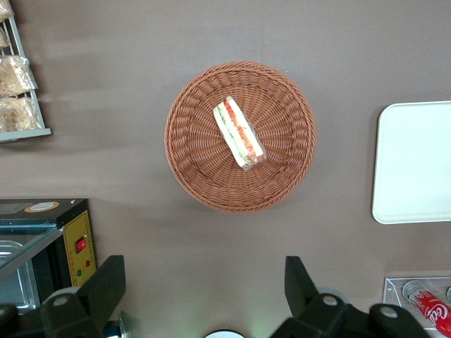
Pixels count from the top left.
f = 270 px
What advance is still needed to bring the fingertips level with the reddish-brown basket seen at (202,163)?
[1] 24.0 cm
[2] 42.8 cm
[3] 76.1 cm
2

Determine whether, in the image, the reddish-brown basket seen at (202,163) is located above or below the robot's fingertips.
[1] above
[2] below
1

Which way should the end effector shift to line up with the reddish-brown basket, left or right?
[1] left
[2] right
1

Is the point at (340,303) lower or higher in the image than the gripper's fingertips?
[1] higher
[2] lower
2

